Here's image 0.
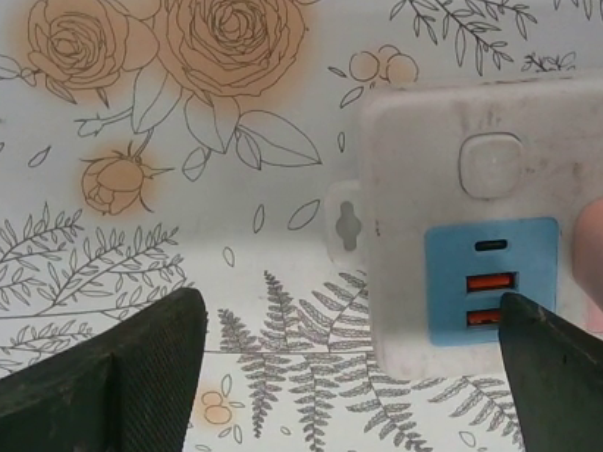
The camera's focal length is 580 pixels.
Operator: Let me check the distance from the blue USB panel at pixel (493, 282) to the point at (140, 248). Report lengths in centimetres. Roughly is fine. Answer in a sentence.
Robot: The real-world distance between the blue USB panel at pixel (493, 282) and the point at (140, 248) is approximately 10cm.
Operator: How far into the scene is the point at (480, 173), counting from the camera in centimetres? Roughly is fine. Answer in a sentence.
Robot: The z-distance from the camera to the point at (480, 173) is 14cm.
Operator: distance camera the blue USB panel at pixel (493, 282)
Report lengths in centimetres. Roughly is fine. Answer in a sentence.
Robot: Looking through the camera, the blue USB panel at pixel (493, 282) is about 14cm away.
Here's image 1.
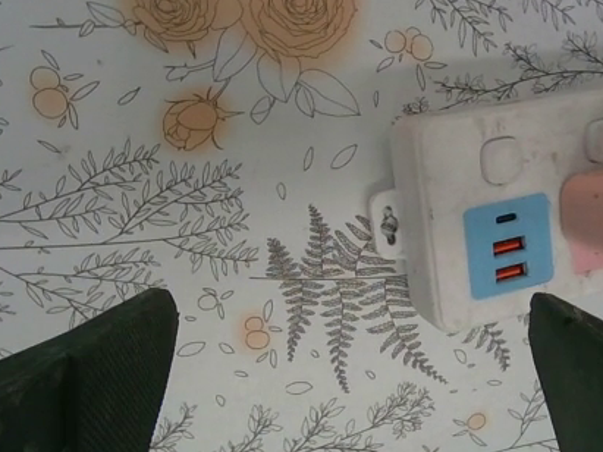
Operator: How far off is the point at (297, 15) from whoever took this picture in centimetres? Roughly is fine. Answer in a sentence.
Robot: The point at (297, 15) lies at roughly 20cm from the camera.
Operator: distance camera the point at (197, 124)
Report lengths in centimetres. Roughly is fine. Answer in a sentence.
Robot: The distance between the lens and the point at (197, 124) is 20cm.
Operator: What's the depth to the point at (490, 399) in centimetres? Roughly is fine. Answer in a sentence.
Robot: Seen from the camera, the point at (490, 399) lies at a depth of 25cm.
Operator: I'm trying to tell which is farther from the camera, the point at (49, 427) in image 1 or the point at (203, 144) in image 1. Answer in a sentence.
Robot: Given the point at (49, 427) in image 1 and the point at (203, 144) in image 1, the farther one from the lens is the point at (203, 144) in image 1.
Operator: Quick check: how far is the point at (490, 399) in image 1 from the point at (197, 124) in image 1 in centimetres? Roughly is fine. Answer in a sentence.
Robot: A straight line from the point at (490, 399) in image 1 to the point at (197, 124) in image 1 would be 17cm long.
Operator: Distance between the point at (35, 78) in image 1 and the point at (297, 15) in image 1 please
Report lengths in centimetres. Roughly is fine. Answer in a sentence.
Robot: The direct distance between the point at (35, 78) in image 1 and the point at (297, 15) in image 1 works out to 9cm.
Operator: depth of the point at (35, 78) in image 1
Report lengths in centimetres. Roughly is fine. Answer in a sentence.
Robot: The distance between the lens and the point at (35, 78) in image 1 is 19cm.
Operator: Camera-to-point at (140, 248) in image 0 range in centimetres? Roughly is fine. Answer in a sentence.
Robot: The point at (140, 248) in image 0 is at a depth of 18cm.
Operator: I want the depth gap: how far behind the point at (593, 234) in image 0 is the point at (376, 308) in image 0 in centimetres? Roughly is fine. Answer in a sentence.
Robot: Behind the point at (593, 234) in image 0, at a greater camera distance, sits the point at (376, 308) in image 0, by 2cm.
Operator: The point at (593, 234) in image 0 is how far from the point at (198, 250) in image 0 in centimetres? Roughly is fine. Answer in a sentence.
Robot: The segment joining the point at (198, 250) in image 0 and the point at (593, 234) in image 0 has a length of 11cm.
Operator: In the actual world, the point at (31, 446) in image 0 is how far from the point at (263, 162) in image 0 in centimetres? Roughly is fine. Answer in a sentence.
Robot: The 3D distance between the point at (31, 446) in image 0 and the point at (263, 162) in image 0 comes to 11cm.
